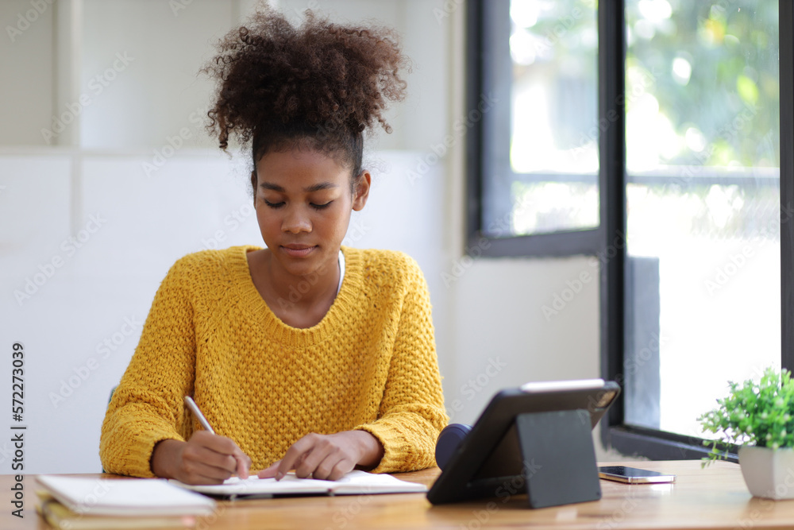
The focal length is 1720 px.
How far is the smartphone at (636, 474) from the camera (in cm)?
265.7
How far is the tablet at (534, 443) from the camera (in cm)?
243.6
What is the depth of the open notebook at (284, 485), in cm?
249.4
